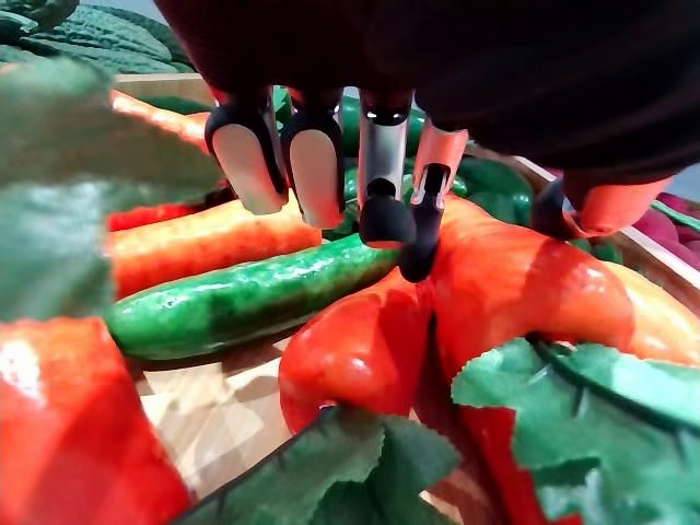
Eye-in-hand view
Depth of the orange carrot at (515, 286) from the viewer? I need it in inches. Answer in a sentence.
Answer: Relative to the camera, the orange carrot at (515, 286) sits at a depth of 3.6 in.
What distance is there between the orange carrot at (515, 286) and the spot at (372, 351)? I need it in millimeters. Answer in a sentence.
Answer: The orange carrot at (515, 286) and the spot at (372, 351) sit about 44 mm from each other.
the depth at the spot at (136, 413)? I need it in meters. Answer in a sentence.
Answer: The spot at (136, 413) has a depth from the camera of 0.090 m.
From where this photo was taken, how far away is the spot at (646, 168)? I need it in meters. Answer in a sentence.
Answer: Relative to the camera, the spot at (646, 168) sits at a depth of 0.069 m.
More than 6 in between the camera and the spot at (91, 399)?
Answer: No
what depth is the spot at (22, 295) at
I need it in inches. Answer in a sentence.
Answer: The spot at (22, 295) is at a depth of 3.6 in.
